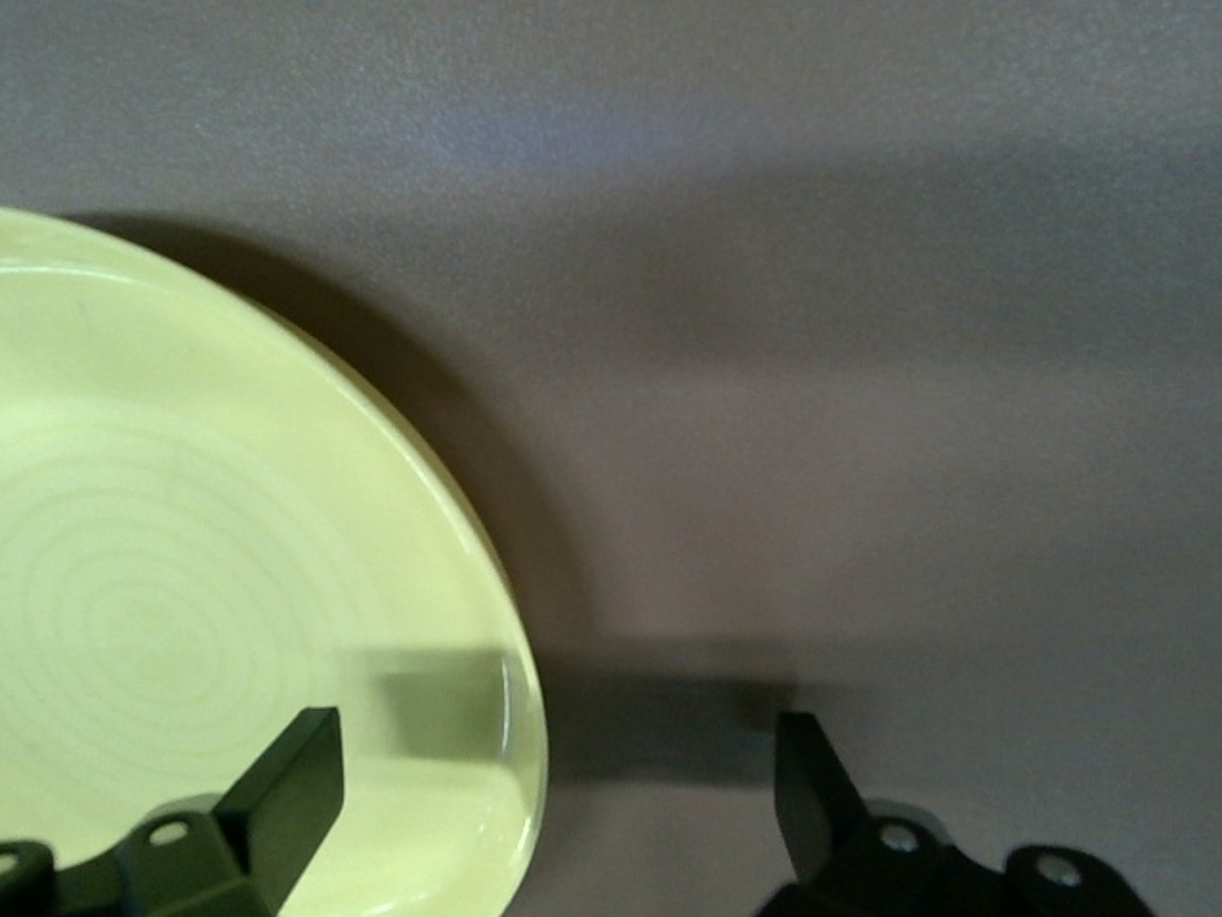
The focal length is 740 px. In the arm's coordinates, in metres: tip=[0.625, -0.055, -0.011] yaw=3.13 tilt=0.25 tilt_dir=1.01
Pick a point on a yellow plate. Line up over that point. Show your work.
Yellow plate: pixel (239, 549)
Spot straight below the gripper: (567, 730)
Offset right in the picture ≈ -0.063 m
Offset up in the picture ≈ 0.047 m
Picture right, in the arm's axes = (cos(yaw), sin(yaw)) = (cos(3.13), sin(3.13)) = (-1.000, 0.012)
Picture up, in the arm's axes = (-sin(yaw), cos(yaw)) = (-0.012, -1.000)
Move = offset right × picture right + offset up × picture up = -0.063 × (-1.000, 0.012) + 0.047 × (-0.012, -1.000) = (0.062, -0.048) m
Target = tip + move = (0.625, -0.055) + (0.062, -0.048) = (0.687, -0.103) m
Length of the move = √(0.062² + (-0.048)²) = 0.078 m
Already lined up (within 0.02 m)? 0.078 ≥ 0.02, so no
